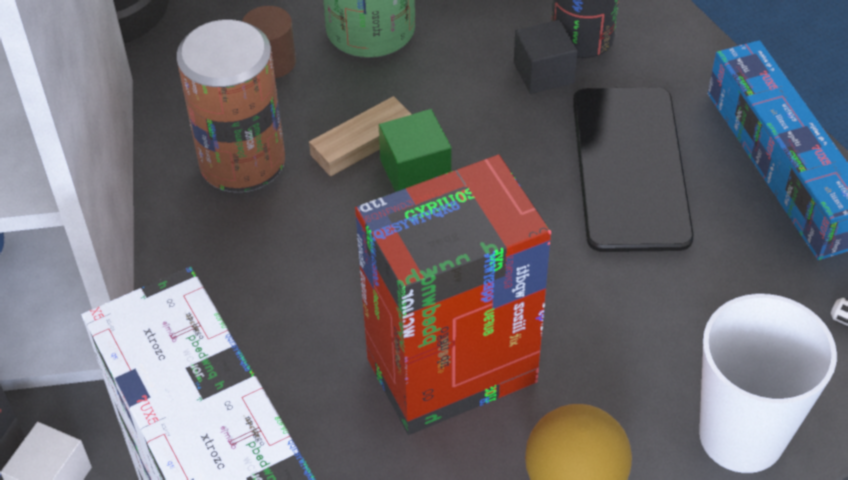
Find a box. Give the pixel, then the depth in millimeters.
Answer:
[453,291], 843 millimeters

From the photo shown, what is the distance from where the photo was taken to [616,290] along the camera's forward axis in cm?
101.9

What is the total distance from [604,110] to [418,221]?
31.9 centimetres

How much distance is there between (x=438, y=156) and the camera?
1.051m

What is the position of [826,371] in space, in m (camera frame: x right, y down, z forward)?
(0.242, 0.079, 0.858)

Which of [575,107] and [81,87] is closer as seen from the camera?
[81,87]

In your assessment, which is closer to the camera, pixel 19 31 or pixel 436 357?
pixel 19 31

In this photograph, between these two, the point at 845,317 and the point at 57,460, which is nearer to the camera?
the point at 57,460

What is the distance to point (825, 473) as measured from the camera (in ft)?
3.038

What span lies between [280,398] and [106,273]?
0.148 m

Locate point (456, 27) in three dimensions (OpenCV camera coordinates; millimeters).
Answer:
(27, -177, 1189)

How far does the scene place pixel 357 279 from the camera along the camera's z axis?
3.373 feet

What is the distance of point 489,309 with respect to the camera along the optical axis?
2.872ft

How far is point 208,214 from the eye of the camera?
1.067 m

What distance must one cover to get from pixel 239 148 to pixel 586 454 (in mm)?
350

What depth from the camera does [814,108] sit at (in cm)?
214.9

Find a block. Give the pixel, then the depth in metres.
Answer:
(354, 137), 1.093 metres

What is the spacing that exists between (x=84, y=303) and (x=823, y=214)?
524 millimetres

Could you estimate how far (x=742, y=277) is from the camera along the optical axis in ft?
3.362
